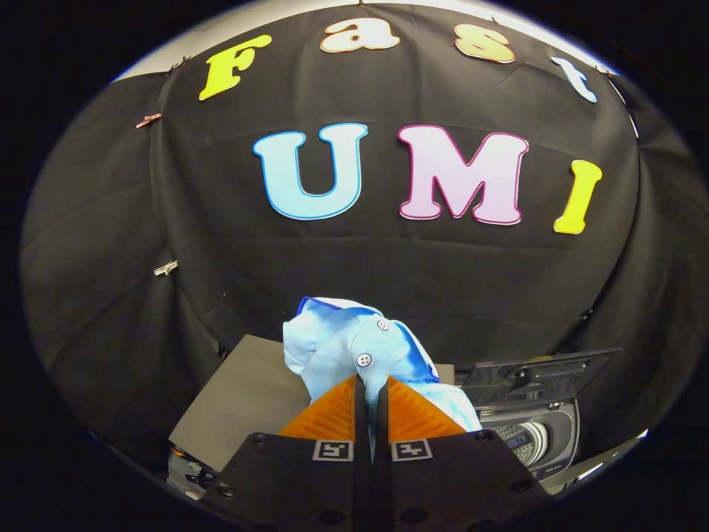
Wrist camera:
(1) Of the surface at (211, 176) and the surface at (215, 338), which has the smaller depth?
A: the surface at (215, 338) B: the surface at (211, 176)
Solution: B: the surface at (211, 176)
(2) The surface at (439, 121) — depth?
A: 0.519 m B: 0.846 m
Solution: A: 0.519 m
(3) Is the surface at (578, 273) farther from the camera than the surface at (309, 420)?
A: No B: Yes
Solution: B: Yes
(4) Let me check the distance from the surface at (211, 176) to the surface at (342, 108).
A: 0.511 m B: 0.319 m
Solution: A: 0.511 m
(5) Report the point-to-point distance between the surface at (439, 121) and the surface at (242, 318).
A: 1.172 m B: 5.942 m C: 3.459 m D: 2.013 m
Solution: A: 1.172 m
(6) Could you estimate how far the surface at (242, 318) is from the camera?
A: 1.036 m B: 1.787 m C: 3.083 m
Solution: A: 1.036 m
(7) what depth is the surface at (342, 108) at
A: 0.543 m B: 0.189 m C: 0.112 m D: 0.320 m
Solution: A: 0.543 m
